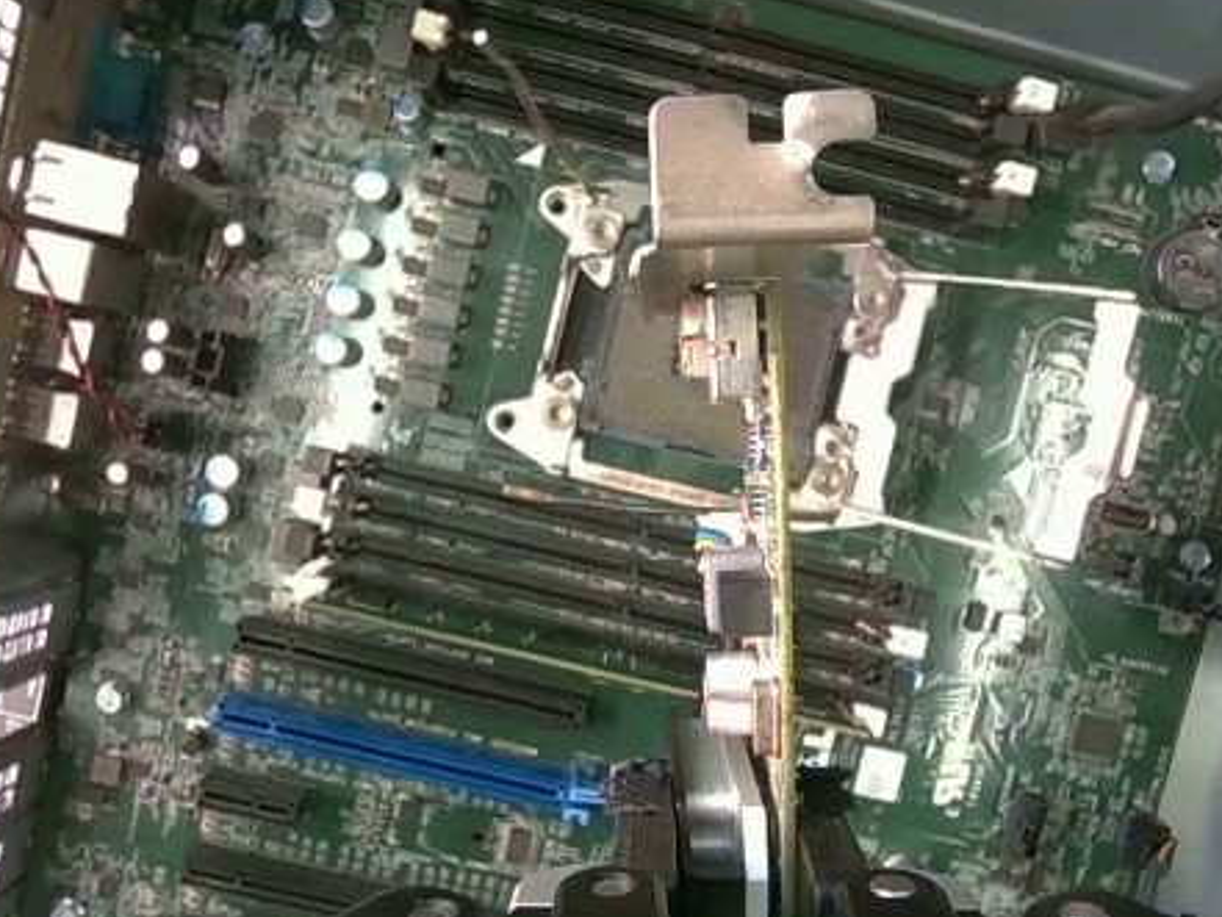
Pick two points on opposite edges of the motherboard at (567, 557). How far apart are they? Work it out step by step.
Physical size ≈ 29.4 cm
Opposite edges: (63, 458), (1189, 679)
Apparent size = sqrt((1189 - 63)^2 + (679 - 458)^2) = 1147 px
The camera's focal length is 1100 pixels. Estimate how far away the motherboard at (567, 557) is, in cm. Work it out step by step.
Depth = focal length * physical size / apparent size = 1100 * 29.4 / 1147 = 28.2 cm
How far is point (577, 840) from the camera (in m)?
0.283
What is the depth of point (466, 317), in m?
0.273
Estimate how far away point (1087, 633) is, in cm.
28.4
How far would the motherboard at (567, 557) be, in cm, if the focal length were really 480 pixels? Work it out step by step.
Depth = focal length * physical size / apparent size = 480 * 29.4 / 1147 = 12.3 cm
